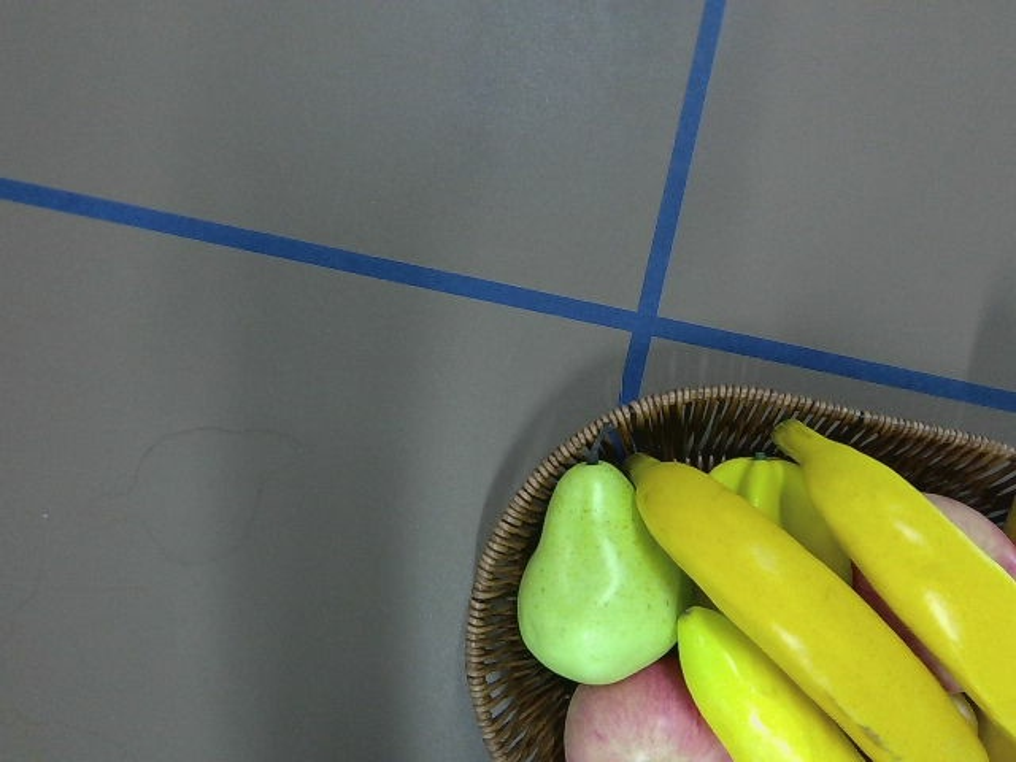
> To get the wicker basket seen at (700, 427) centred in the shot as soon as possible, should the camera turn right or left?
right
> Suppose the wicker basket seen at (700, 427) moved straight down the image without any sideways drift. Would it end up in the left half of the frame?
no
